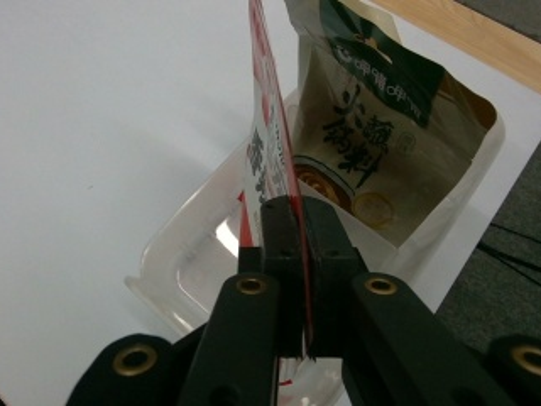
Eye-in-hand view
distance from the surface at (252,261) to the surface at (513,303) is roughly 1055 mm
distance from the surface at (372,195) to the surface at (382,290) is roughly 173 mm
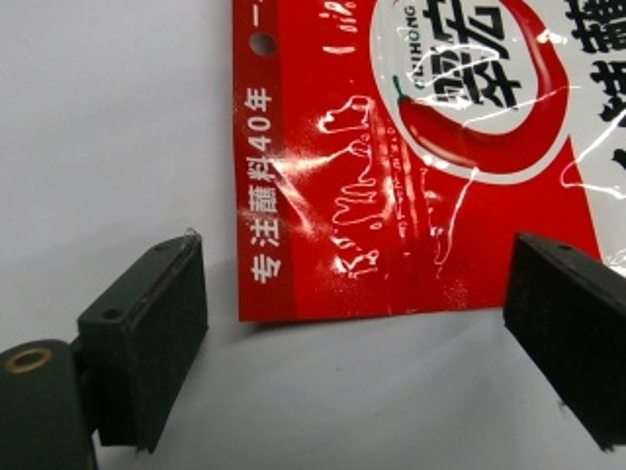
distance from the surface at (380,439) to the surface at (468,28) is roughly 128 mm
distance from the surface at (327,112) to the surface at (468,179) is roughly 45 mm
